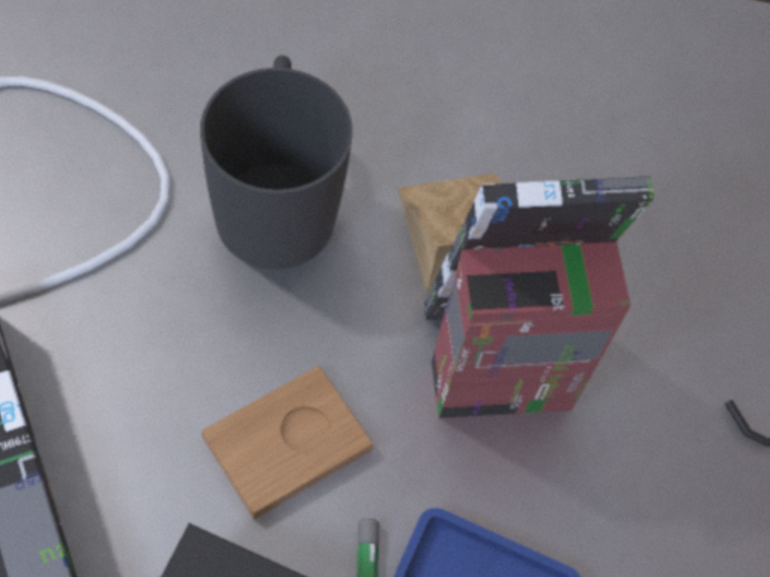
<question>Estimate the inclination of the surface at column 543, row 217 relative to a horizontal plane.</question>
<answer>78 deg</answer>
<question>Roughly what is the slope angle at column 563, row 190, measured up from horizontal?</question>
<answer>11 deg</answer>
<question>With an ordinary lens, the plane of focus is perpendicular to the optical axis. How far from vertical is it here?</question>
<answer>61 deg</answer>
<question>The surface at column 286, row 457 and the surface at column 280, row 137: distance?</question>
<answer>182 mm</answer>
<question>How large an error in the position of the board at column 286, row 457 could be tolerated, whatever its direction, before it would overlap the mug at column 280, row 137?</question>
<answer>64 mm</answer>
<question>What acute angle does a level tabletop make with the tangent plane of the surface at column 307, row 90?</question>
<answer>89 deg</answer>
